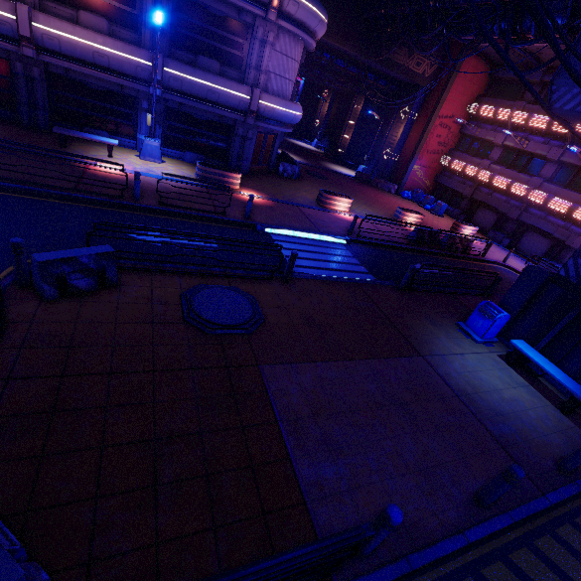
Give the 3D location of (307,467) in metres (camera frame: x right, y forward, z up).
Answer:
(0.29, 5.25, -2.96)

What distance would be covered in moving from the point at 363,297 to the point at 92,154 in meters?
14.1

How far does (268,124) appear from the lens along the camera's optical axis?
18.8m

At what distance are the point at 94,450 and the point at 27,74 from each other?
1801 centimetres

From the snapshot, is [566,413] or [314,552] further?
[566,413]

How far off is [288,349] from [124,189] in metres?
8.91

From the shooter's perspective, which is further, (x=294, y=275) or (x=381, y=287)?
(x=381, y=287)

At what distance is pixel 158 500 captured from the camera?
4.26 m

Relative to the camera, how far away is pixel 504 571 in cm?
493

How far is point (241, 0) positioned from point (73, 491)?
64.2 feet

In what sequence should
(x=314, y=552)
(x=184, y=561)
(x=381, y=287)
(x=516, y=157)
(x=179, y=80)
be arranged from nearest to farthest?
1. (x=314, y=552)
2. (x=184, y=561)
3. (x=381, y=287)
4. (x=179, y=80)
5. (x=516, y=157)

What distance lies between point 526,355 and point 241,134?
57.6 ft

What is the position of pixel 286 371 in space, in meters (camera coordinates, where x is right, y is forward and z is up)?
(-0.08, 6.96, -1.80)

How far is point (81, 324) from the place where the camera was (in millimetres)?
6416

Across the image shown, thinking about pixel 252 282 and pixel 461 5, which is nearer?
pixel 252 282

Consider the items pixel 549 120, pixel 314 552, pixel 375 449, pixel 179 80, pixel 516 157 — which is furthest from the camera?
pixel 516 157

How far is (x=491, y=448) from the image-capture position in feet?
22.4

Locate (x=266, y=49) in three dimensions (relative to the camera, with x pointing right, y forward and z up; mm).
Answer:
(-1231, 16945, 12647)

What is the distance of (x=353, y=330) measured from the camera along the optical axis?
913cm

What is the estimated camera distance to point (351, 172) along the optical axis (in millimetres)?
36090

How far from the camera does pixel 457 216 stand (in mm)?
30303

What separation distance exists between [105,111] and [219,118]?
5756 mm

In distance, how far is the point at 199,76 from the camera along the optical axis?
16027 millimetres
